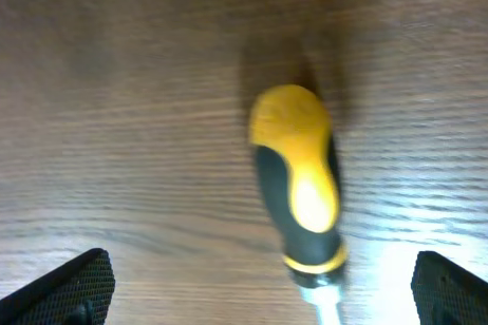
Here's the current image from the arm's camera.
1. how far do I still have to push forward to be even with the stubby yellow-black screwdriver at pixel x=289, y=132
26 millimeters
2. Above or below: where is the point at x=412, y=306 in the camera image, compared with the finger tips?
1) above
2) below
2)
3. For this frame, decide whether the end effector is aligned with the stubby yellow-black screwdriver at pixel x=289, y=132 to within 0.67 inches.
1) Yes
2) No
2)
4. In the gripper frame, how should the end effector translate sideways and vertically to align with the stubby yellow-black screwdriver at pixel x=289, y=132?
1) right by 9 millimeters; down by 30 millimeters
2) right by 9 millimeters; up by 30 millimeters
2)
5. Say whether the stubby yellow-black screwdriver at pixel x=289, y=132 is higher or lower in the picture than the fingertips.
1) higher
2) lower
1)
